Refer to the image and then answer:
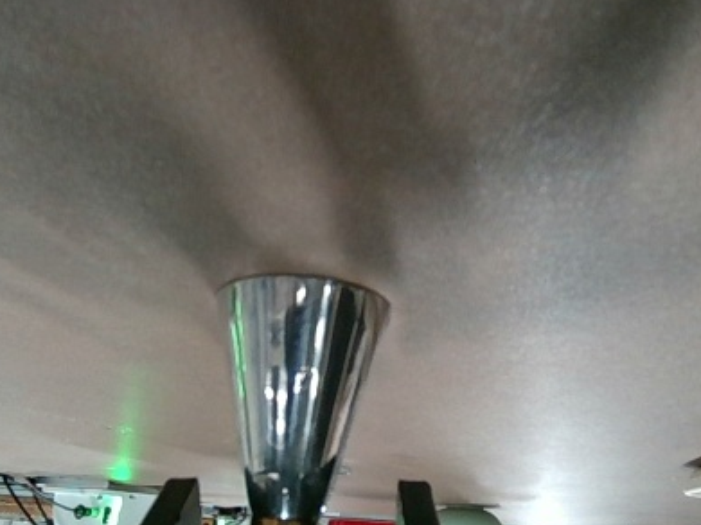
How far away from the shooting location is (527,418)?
0.286m

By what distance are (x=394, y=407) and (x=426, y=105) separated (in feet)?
0.694

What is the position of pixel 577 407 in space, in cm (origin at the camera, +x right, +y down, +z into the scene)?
(8.4, 5.4, 25.8)

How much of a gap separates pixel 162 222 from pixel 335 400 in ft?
0.182

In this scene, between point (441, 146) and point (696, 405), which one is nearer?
point (441, 146)

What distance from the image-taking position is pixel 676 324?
0.159 m

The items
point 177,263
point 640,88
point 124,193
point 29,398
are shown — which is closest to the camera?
point 640,88

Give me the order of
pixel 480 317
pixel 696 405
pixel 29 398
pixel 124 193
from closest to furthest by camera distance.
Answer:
pixel 124 193 < pixel 480 317 < pixel 696 405 < pixel 29 398

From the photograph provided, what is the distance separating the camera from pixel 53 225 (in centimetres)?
12.7

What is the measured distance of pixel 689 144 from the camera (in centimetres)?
9.0

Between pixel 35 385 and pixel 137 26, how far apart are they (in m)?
0.250

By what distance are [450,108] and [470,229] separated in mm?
36

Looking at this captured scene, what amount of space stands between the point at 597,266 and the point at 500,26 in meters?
0.071

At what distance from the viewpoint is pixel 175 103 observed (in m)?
0.088

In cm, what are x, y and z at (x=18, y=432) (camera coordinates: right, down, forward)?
(-22.0, 11.2, 45.2)

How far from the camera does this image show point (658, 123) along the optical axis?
87mm

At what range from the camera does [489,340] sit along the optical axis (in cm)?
18.1

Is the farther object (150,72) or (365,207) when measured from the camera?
(365,207)

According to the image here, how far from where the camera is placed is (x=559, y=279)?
13.8 cm

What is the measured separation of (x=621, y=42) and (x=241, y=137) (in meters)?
0.048

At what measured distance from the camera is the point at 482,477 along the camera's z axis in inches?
22.32

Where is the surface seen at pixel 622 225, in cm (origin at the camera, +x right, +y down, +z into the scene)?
(4.4, -0.6, 11.4)

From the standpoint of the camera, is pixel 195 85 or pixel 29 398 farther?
pixel 29 398
